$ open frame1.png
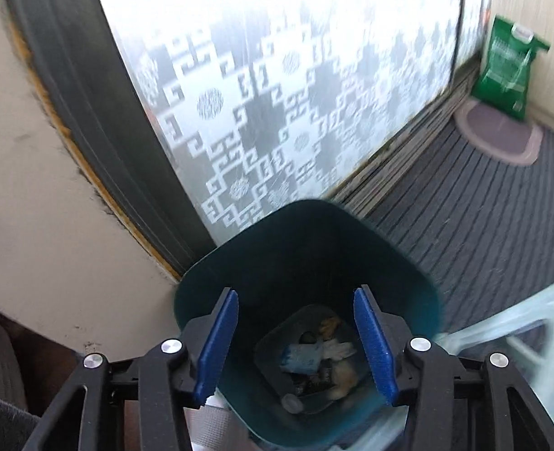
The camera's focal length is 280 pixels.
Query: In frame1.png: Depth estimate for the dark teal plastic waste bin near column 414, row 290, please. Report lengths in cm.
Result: 26.2
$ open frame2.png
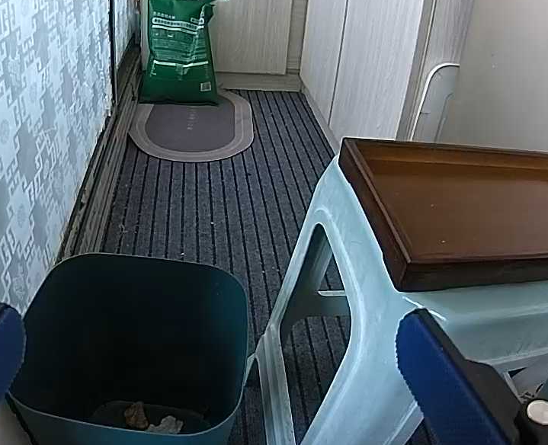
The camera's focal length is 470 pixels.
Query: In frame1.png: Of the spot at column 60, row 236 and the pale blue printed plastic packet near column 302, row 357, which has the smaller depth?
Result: spot at column 60, row 236
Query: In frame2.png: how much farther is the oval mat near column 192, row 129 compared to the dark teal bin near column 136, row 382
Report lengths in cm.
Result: 76.0
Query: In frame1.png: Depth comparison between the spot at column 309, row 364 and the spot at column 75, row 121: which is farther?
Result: spot at column 309, row 364
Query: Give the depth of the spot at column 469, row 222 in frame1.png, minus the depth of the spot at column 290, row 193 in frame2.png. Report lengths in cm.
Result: -59.7
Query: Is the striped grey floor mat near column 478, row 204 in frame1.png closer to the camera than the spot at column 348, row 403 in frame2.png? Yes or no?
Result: no
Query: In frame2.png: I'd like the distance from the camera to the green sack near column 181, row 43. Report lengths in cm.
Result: 143.1
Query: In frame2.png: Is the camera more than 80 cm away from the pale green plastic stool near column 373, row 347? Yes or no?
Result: no
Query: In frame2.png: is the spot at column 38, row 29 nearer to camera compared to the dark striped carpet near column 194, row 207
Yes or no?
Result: yes
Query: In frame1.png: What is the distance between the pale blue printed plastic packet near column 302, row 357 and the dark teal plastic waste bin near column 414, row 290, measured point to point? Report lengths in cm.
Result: 27.2
